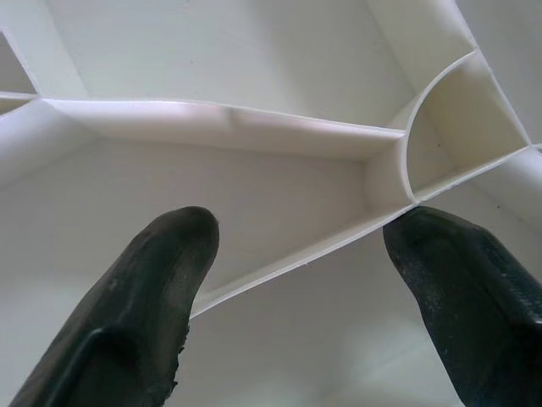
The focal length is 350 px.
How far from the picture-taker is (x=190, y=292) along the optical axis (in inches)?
3.17

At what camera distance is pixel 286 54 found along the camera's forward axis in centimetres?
13.4

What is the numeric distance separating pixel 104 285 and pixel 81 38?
0.107 m

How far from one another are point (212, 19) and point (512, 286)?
131 millimetres

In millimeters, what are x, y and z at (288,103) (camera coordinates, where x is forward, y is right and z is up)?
(127, 6, 36)

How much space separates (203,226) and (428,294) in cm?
5.9

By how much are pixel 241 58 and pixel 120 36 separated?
0.046 meters

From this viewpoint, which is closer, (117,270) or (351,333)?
(117,270)

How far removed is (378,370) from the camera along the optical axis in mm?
122

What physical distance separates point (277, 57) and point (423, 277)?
0.097 meters

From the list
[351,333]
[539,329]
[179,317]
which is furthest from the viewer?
[351,333]

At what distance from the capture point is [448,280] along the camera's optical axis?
0.073 m

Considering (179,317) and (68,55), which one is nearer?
(179,317)

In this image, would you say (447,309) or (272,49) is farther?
(272,49)

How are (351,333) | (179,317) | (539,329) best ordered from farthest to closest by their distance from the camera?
(351,333), (179,317), (539,329)

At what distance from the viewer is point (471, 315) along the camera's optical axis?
2.65 inches

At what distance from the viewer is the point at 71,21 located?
0.126 meters

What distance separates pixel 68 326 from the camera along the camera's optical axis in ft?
0.194

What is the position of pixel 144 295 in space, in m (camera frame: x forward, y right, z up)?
(0.061, -0.023, -0.017)

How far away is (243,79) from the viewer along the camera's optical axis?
130 mm

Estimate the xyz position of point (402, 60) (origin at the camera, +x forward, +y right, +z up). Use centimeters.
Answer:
(13.0, 4.9, 5.4)

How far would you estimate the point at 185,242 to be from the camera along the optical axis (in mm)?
79
